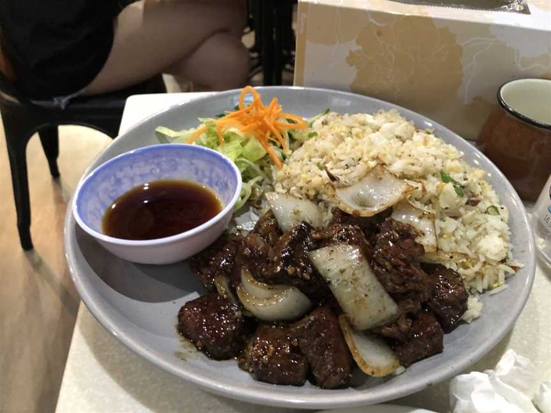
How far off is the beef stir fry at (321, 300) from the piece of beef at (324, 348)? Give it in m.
0.032
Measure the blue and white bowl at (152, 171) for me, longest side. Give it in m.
0.102
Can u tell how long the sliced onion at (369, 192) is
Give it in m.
0.048
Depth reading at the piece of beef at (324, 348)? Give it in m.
0.355
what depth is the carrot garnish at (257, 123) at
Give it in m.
0.487
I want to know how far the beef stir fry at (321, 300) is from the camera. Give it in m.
0.380
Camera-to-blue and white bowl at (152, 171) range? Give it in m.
0.445
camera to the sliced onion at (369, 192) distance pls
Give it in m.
0.404
